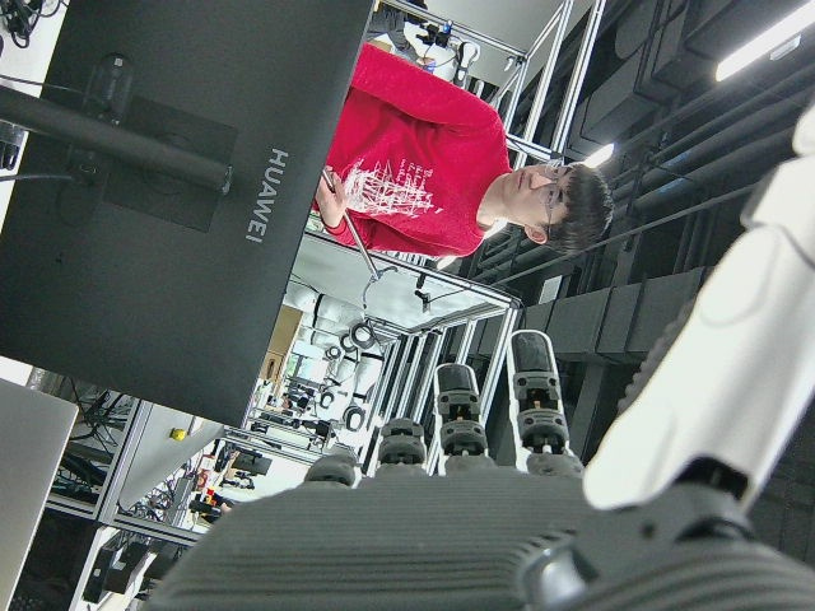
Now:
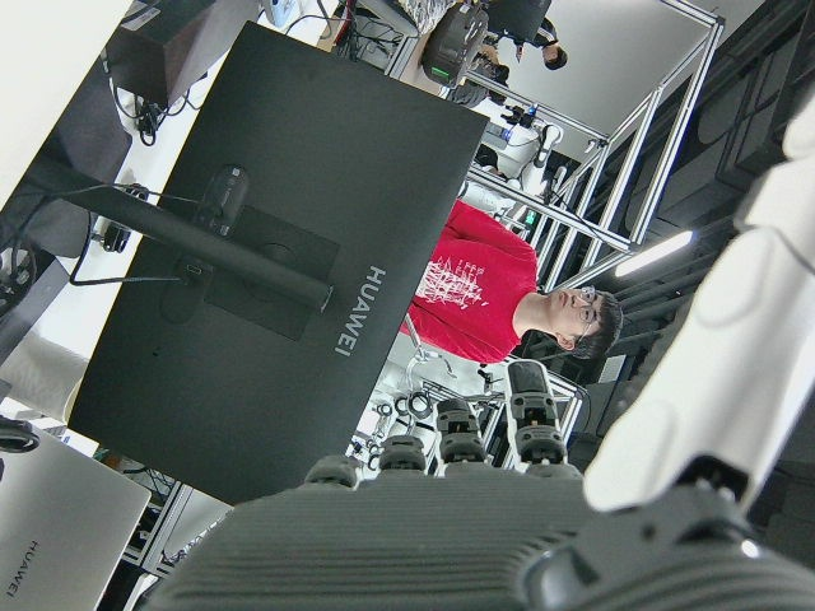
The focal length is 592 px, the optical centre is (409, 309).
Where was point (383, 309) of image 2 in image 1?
[291, 193]
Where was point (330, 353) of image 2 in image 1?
[241, 241]
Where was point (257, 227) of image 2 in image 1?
[149, 117]
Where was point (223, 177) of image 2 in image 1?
[106, 68]
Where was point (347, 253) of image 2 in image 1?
[246, 138]
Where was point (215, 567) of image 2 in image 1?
on the gripper
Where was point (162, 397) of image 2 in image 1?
[72, 304]
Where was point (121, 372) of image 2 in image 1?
[25, 283]
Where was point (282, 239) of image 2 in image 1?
[176, 129]
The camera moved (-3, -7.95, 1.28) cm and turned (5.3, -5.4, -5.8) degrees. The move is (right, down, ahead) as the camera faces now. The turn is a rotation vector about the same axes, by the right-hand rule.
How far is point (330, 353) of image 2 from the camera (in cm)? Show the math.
Same point in image 1: (241, 241)
Lens distortion: small
Corrected for the turn = (241, 241) rotated by (-5.3, 5.4, 5.8) degrees = (306, 284)
Shift in y = 284 − 353 = -69 px
Pixels from centre = 284 − 309 = -25 px
Depth = (focal length × move down − pixels from centre × move ahead) / shift = (592 × (-7.95) − (-25) × 1.28) / (-69) = (-4706.4 − (-32)) / (-69) = -4674.4 / (-69) = 67.7 cm
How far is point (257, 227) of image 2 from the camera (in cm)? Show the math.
Same point in image 1: (149, 117)
Lens distortion: small
Corrected for the turn = (149, 117) rotated by (-5.3, 5.4, 5.8) degrees = (235, 160)
Shift in y = 160 − 227 = -67 px
Pixels from centre = 160 − 309 = -149 px
Depth = (focal length × move down − pixels from centre × move ahead) / shift = (592 × (-7.95) − (-149) × 1.28) / (-67) = (-4706.4 − (-190.72)) / (-67) = -4515.68 / (-67) = 67.4 cm
